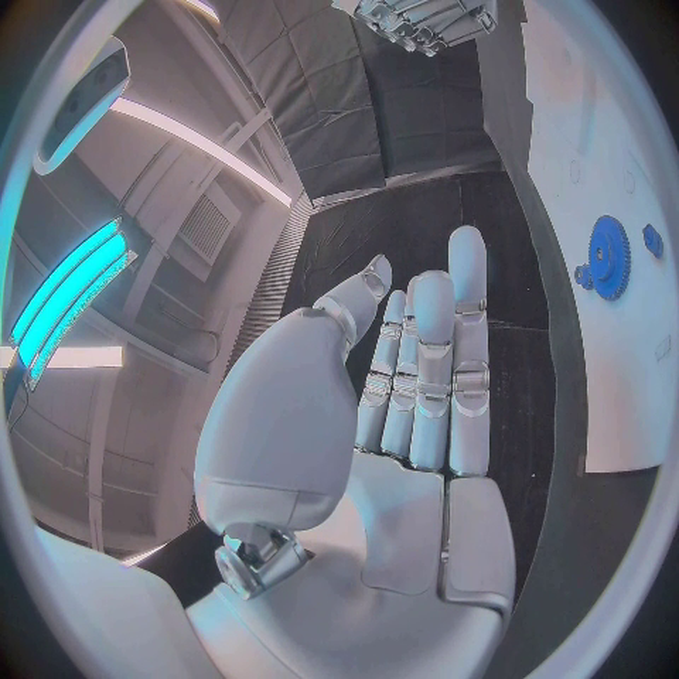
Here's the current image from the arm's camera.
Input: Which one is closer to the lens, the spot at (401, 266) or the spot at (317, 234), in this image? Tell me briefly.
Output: The spot at (401, 266) is closer.
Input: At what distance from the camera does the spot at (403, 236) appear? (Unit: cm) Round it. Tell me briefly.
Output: The depth is 97 cm.
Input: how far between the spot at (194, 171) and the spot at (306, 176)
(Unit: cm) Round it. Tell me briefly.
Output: I'd say 105 cm.
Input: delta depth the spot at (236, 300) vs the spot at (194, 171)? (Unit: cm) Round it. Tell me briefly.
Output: by 70 cm
